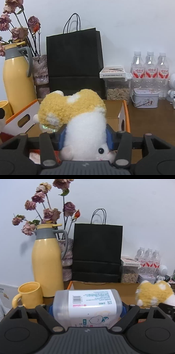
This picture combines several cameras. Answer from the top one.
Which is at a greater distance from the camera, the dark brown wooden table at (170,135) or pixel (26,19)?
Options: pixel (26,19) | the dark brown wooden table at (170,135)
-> pixel (26,19)
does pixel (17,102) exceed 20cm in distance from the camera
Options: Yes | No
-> Yes
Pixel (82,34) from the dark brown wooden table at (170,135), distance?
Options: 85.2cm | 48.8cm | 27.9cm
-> 48.8cm
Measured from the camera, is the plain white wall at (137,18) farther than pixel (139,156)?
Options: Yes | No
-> Yes
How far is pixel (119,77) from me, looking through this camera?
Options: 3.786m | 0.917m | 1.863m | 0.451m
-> 0.451m
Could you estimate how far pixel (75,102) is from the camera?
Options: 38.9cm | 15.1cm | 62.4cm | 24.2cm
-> 15.1cm
